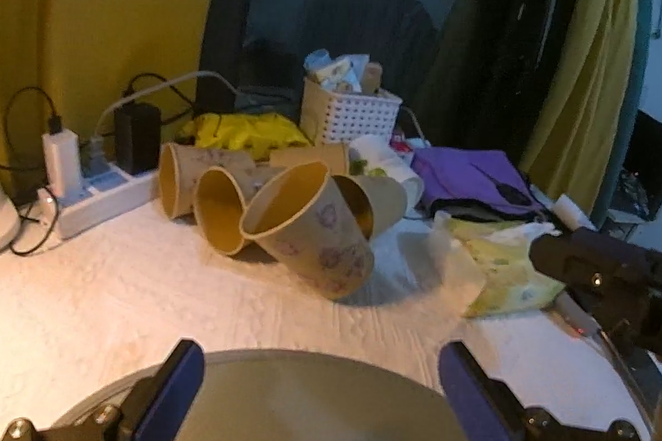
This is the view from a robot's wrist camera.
Q1. Would a person facing the camera see the power strip at (106, 196) to the left of the cup at (300, 216)?
(a) yes (b) no
A1. (b) no

Q2. If a tool sweeps the cup at (300, 216) leftward in the camera image, does the cup at (300, 216) get closer to the power strip at (106, 196)?
(a) no (b) yes
A2. (b) yes

